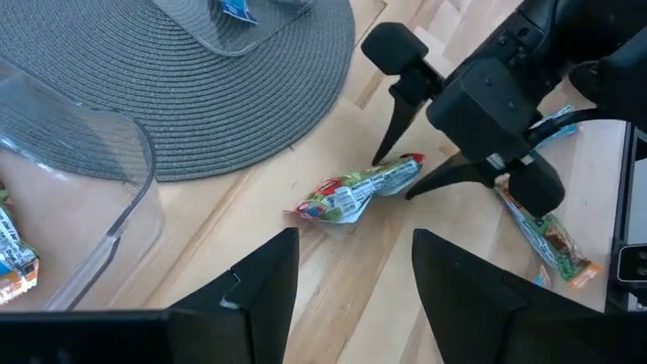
(1) How much distance separates the camera from the surface at [501, 104]? In mm, please. Just the number.
Solution: 185
(2) Let me know the depth of the surface at [325, 54]. In mm, please. Just the number.
Solution: 337
(3) Which one's nearer, the surface at [165, 93] or the surface at [438, 239]?
Solution: surface at [438, 239]
(4) What's the depth of the surface at [33, 188] in this frame? In mm, please. Just the number.
Solution: 225
(5) Need depth of the surface at [483, 34] from the camera. In mm, please. Just the number.
Solution: 427
(6) How far away from the viewer does the surface at [408, 88] sit? In mm, please. Just the number.
Solution: 251
(7) Can you estimate how far the surface at [165, 93] is from the surface at [501, 104]? In mm, please. Just the number.
Solution: 254
